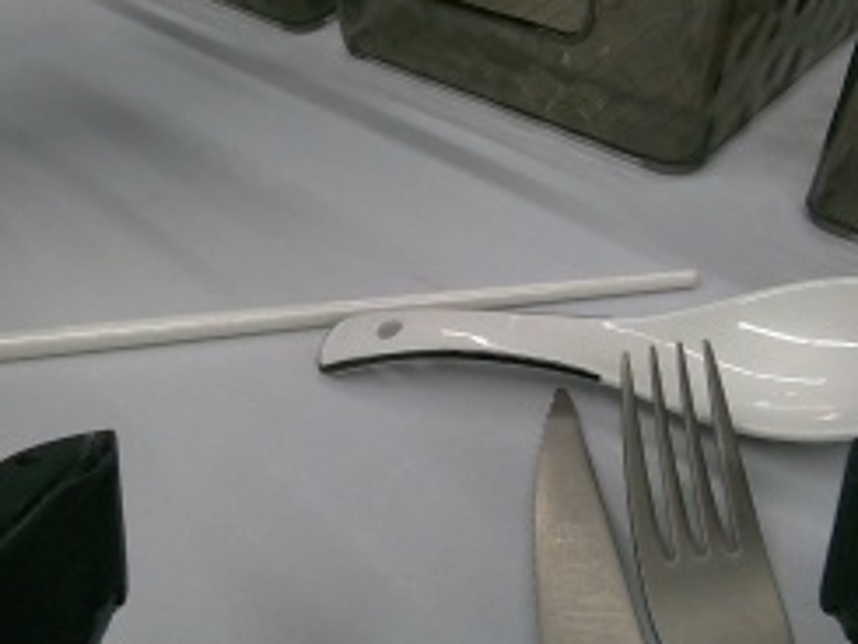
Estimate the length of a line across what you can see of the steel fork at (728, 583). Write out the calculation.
Real size ≈ 2.3 cm
Opposite edges: (650, 605), (772, 572)
Apparent size = √((772 - 650)² + (605 - 572)²) = 126 px
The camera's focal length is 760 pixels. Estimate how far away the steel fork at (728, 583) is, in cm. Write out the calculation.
Distance from the camera = focal length × real size / apparent size = 760 × 2.3 / 126 = 13.9 cm
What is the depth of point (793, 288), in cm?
16.1
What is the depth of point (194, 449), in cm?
17.9
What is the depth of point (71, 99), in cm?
30.0
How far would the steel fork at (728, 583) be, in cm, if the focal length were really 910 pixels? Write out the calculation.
Distance from the camera = focal length × real size / apparent size = 910 × 2.3 / 126 = 16.6 cm
